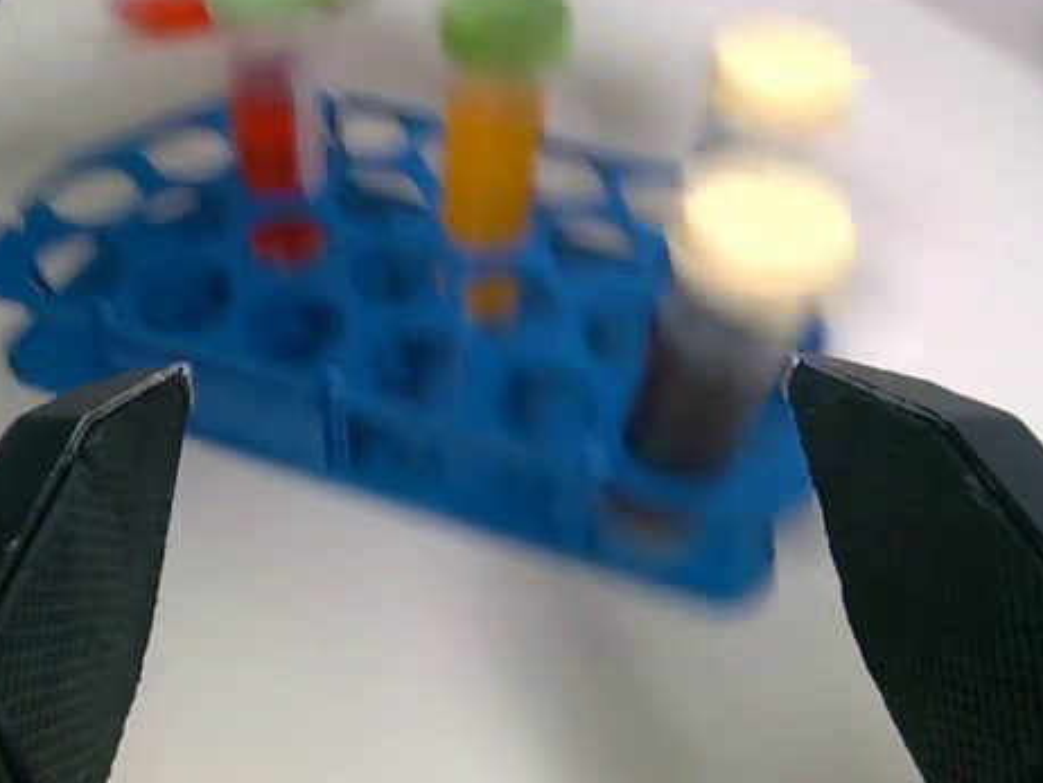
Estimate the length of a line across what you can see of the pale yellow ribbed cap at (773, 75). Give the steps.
Real size ≈ 3.4 cm
Edges: (714, 71), (856, 81)
Apparent size = √((856 - 714)² + (81 - 71)²) = 142 px
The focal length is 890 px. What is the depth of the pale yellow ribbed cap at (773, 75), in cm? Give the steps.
Depth = focal length · real size / apparent size = 890 · 3.4 / 142 = 21.3 cm
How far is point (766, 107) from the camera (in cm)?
21.1
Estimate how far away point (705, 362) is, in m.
0.193
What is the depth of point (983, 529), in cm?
6.7
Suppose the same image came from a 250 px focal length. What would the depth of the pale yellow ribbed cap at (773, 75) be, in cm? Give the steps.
Depth = focal length · real size / apparent size = 250 · 3.4 / 142 = 6.0 cm
